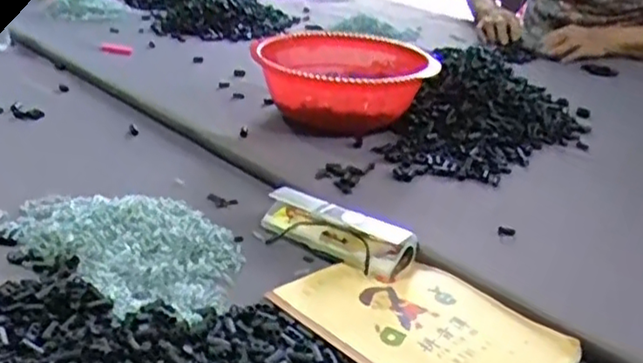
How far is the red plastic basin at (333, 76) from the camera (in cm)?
89.1
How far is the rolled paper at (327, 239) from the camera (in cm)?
63.1
